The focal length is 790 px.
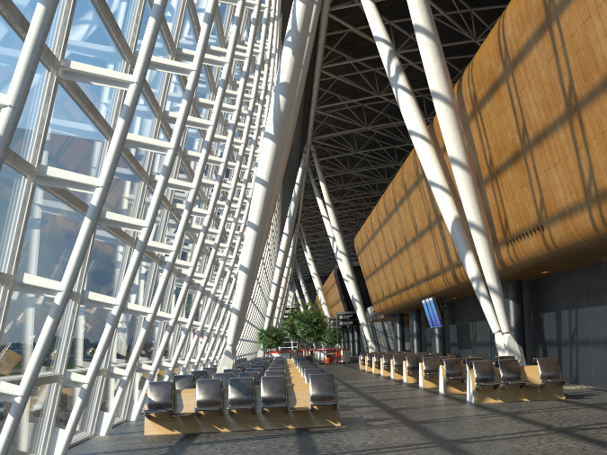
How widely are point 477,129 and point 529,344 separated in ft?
26.4

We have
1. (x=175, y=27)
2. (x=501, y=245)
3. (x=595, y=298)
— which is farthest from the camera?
(x=501, y=245)

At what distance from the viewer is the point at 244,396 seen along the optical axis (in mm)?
12915

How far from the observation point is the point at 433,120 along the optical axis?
79.8ft

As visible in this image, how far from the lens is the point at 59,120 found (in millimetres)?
8836

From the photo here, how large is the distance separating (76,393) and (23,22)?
626cm

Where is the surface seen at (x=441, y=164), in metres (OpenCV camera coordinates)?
(4.01, -1.81, 23.56)

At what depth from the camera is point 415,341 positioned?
1651 inches

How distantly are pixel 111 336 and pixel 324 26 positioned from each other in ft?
84.0

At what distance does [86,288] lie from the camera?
11.2 m

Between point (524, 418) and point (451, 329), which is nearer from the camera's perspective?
point (524, 418)

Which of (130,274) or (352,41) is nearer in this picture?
(130,274)

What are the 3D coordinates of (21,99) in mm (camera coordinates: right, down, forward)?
(-1910, -858, 5460)

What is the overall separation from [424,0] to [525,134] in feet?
16.7

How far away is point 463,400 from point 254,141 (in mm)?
9264

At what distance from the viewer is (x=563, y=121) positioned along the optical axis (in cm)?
1504

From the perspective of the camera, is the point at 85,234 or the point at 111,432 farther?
the point at 111,432

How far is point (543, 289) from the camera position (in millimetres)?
23181

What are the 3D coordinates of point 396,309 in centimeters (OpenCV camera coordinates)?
(503, 448, 4291)

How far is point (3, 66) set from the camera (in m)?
7.11

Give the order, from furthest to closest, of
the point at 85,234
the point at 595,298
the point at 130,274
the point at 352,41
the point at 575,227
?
1. the point at 352,41
2. the point at 595,298
3. the point at 575,227
4. the point at 130,274
5. the point at 85,234

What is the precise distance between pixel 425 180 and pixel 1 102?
2228cm

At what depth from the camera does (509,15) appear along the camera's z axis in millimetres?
16416
